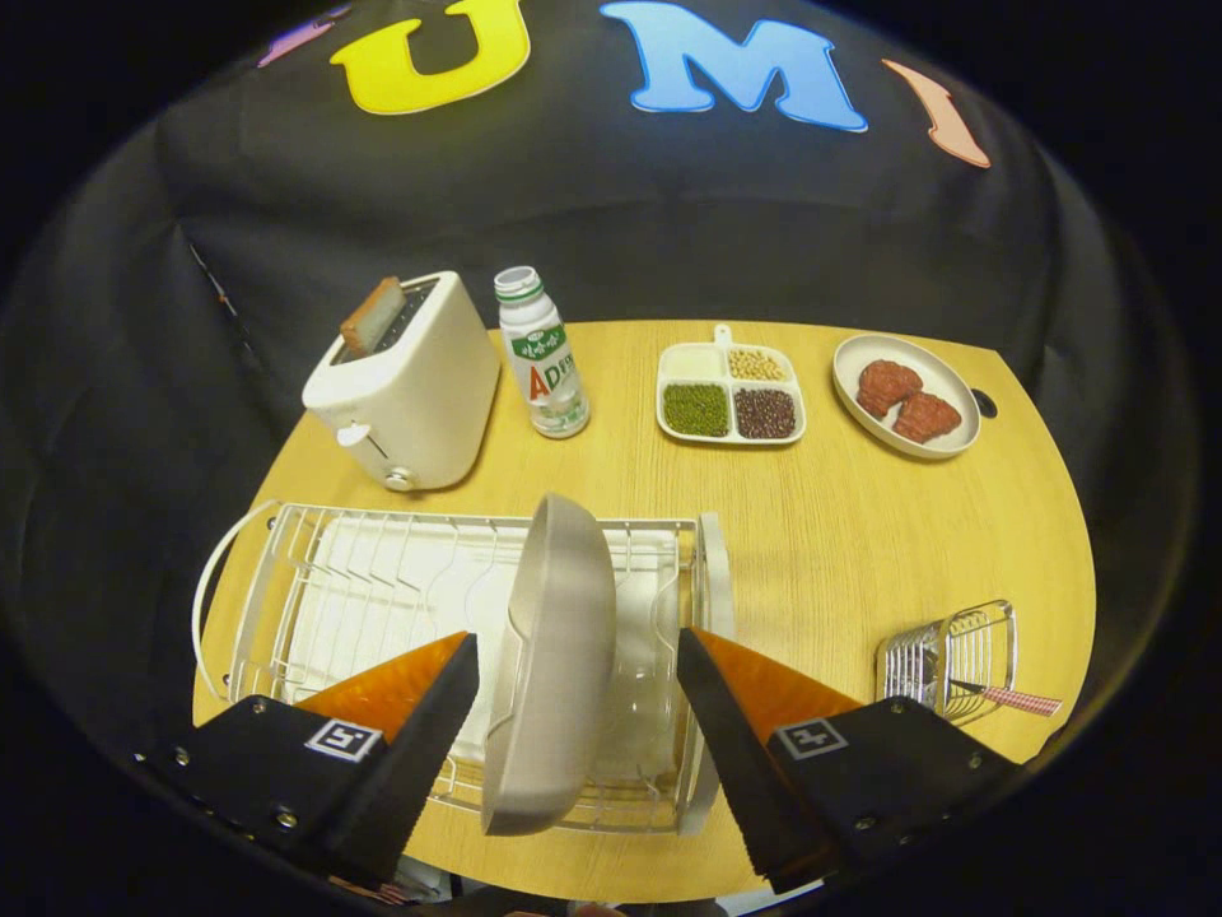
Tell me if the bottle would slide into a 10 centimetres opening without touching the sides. yes
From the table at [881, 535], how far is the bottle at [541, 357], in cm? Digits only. 35.7
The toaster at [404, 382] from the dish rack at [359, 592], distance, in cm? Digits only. 23.0
